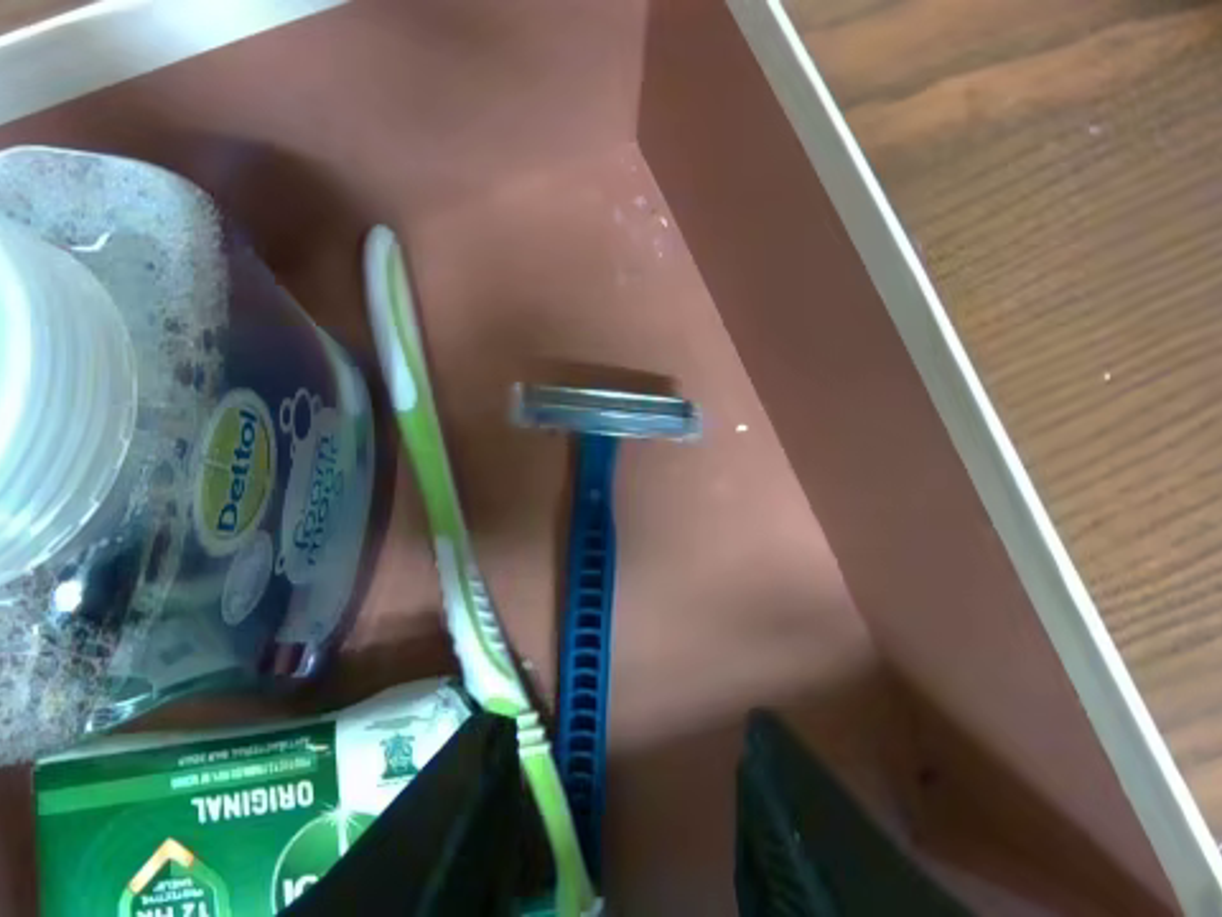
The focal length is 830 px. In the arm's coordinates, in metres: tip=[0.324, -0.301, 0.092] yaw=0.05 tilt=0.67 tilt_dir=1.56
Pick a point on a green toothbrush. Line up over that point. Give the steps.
Green toothbrush: at (495, 689)
Spot straight below the gripper: (583, 696)
Error right in the image ≈ -0.019 m
Error up in the image ≈ 0.002 m
Image right, in the arm's axes = (cos(yaw), sin(yaw)) = (cos(0.05), sin(0.05)) = (0.999, 0.050)
Image up, in the arm's axes = (-sin(yaw), cos(yaw)) = (-0.050, 0.999)
Move = error right × image right + error up × image up = -0.019 × (0.999, 0.050) + 0.002 × (-0.050, 0.999) = (-0.019, 0.001) m
Target = tip + move = (0.324, -0.301) + (-0.019, 0.001) = (0.305, -0.300) m
Distance to move = √((-0.019)² + 0.001²) = 0.019 m
Lined up already (within 0.02 m)? 0.019 < 0.02, so yes
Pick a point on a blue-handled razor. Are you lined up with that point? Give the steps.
Blue-handled razor: at (604, 416)
Spot straight below the gripper: (583, 696)
Error right in the image ≈ 0.004 m
Error up in the image ≈ 0.065 m
Image right, in the arm's axes = (cos(yaw), sin(yaw)) = (cos(0.05), sin(0.05)) = (0.999, 0.050)
Image up, in the arm's axes = (-sin(yaw), cos(yaw)) = (-0.050, 0.999)
Move = error right × image right + error up × image up = 0.004 × (0.999, 0.050) + 0.065 × (-0.050, 0.999) = (0.001, 0.065) m
Target = tip + move = (0.324, -0.301) + (0.001, 0.065) = (0.325, -0.236) m
Distance to move = √(0.001² + 0.065²) = 0.065 m
Lined up (within 0.02 m)? 0.065 ≥ 0.02, so no
